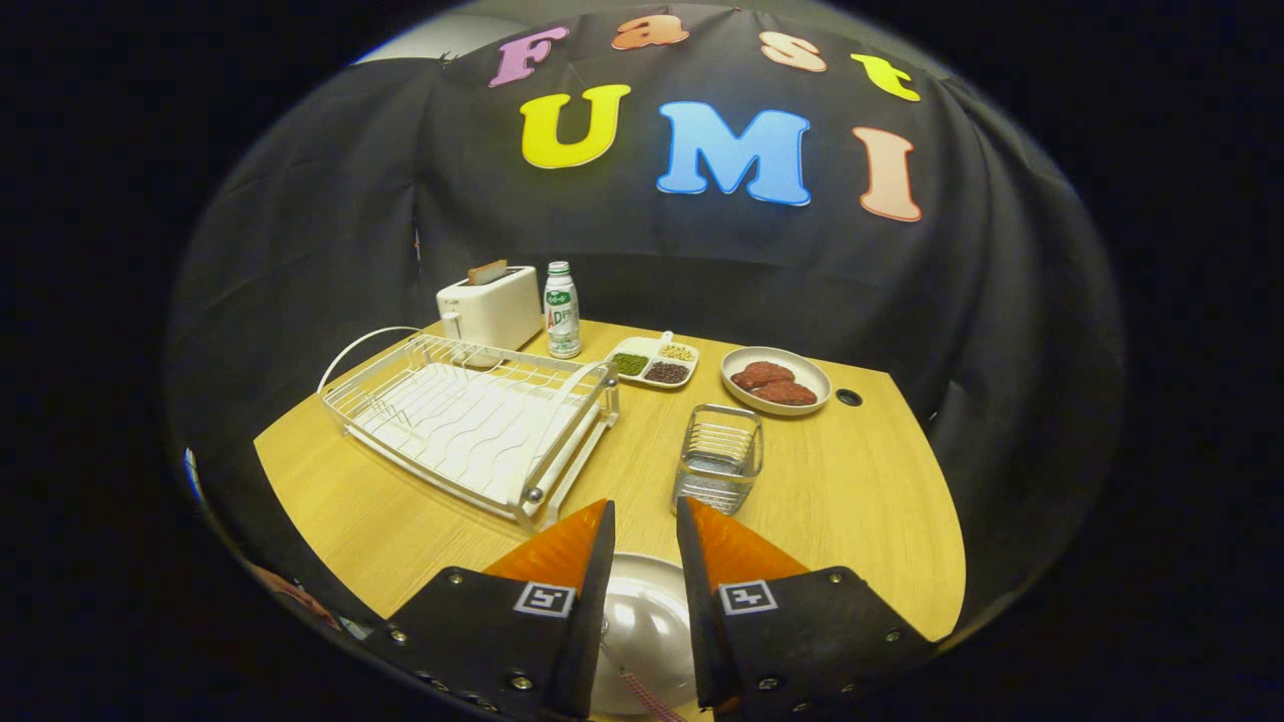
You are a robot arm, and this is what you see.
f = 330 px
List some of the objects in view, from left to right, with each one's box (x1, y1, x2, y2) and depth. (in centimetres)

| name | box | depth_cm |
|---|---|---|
| white dish rack | [318, 327, 619, 533] | 39.0 |
| white toaster | [436, 266, 544, 350] | 53.2 |
| white bottle | [544, 261, 582, 359] | 54.3 |
| white divided plate | [605, 331, 699, 388] | 62.2 |
| blue letter | [657, 101, 811, 206] | 49.1 |
| metal wire basket | [671, 404, 763, 514] | 35.9 |
| white divided plate | [721, 347, 832, 416] | 56.8 |
| brown meat patty | [730, 361, 794, 391] | 53.8 |
| brown meat patty | [750, 380, 818, 406] | 49.5 |

